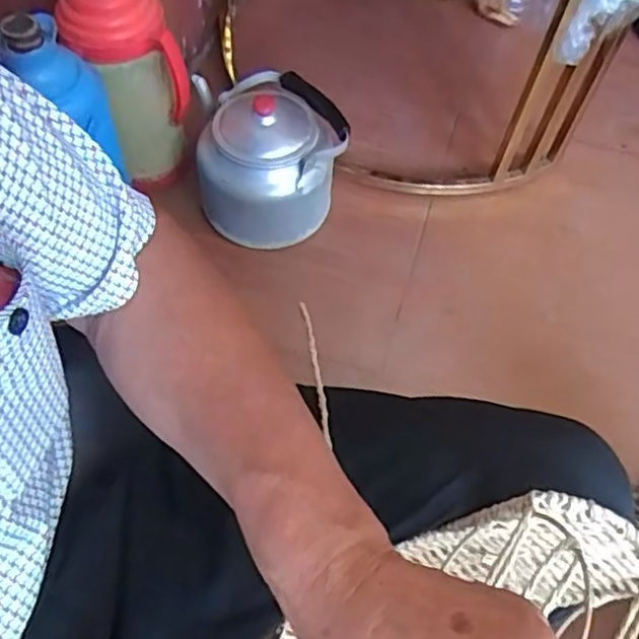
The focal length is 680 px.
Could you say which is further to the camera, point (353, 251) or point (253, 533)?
point (353, 251)

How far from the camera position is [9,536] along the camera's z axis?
330 mm

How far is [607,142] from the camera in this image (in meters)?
1.238

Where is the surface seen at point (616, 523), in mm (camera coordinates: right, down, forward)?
(171, 118, 392)

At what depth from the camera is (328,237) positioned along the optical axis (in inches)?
43.80

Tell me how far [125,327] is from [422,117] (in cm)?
107.5

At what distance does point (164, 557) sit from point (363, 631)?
21.3 cm

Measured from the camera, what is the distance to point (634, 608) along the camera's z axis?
424 millimetres

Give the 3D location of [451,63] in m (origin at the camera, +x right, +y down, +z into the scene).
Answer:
(0.270, -0.522, 1.390)

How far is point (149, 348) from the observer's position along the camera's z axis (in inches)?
14.67

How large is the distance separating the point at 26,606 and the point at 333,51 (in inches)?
50.75

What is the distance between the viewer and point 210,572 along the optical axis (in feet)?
1.508

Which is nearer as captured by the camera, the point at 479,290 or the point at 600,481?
the point at 600,481

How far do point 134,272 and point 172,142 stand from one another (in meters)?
0.742

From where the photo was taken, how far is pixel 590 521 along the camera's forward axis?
391 millimetres

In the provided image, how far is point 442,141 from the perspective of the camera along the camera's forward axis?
130.6 centimetres

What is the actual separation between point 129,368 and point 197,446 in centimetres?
7.1

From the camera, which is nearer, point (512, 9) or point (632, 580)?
point (632, 580)

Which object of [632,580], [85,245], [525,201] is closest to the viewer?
[85,245]

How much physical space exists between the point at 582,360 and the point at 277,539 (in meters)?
0.839

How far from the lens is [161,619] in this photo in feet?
1.425

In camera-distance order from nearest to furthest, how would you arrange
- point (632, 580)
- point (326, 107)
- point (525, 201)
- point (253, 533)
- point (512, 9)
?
point (253, 533) < point (632, 580) < point (326, 107) < point (525, 201) < point (512, 9)

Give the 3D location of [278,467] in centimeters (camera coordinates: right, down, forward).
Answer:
(-1.9, 6.9, 31.7)
